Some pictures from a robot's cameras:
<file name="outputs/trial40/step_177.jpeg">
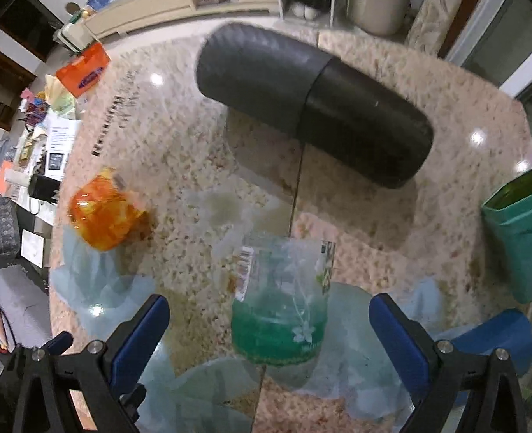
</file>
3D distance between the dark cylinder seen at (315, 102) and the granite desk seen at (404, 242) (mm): 106
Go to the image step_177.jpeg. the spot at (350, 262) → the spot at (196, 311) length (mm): 113
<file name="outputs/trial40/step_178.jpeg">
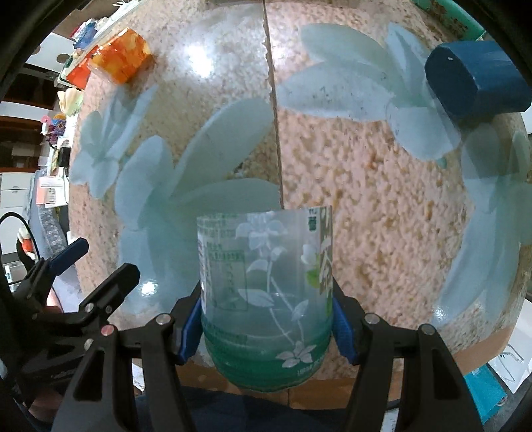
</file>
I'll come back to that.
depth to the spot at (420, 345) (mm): 53
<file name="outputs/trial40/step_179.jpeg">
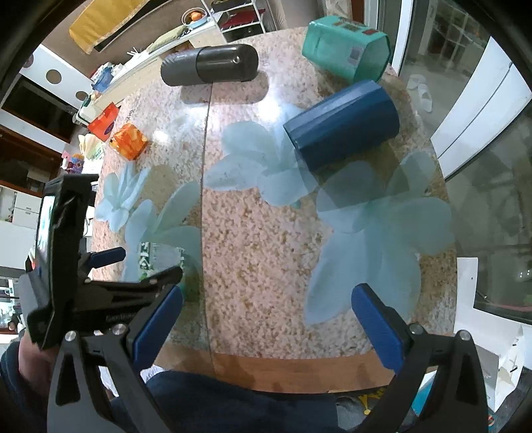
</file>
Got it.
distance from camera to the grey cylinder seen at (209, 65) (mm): 241
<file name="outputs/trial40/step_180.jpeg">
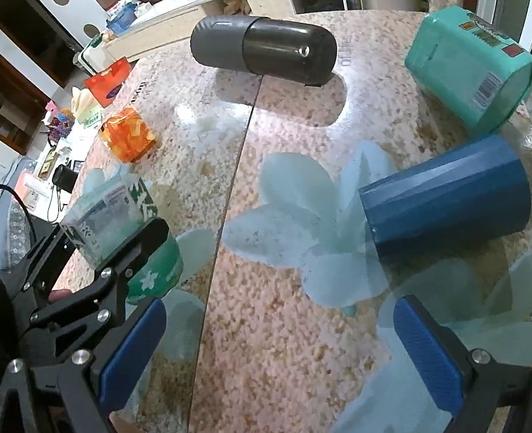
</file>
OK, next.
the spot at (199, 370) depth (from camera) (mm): 216
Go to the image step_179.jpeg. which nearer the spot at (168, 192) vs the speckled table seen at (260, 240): speckled table seen at (260, 240)
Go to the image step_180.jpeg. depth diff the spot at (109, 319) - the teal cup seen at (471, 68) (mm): -33
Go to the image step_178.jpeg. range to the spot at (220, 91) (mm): 133
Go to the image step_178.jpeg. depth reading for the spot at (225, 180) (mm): 140
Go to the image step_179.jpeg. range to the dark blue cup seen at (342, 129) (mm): 172
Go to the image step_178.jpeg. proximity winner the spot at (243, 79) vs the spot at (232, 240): spot at (232, 240)
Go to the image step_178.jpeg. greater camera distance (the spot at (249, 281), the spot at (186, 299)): spot at (186, 299)
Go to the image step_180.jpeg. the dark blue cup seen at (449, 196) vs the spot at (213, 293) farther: spot at (213, 293)
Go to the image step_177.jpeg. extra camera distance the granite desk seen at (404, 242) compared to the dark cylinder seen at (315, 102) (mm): 27
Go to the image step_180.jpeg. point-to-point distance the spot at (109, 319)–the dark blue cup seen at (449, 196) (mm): 195
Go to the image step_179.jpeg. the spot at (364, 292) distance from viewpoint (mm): 97
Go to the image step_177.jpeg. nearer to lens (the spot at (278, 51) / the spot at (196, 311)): spot at (278, 51)
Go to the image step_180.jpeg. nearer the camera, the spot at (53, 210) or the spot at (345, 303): spot at (345, 303)
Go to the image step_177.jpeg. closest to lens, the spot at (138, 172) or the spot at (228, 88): spot at (228, 88)
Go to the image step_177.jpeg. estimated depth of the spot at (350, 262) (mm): 146
